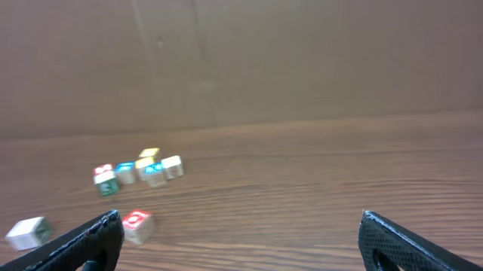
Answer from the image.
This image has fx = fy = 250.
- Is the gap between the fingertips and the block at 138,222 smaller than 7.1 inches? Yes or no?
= no
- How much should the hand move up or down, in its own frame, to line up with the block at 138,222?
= 6.6 inches down
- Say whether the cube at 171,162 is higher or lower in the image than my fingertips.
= higher
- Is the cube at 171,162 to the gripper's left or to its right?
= left
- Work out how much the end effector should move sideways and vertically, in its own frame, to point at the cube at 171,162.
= 5.0 inches left, 6.5 inches down
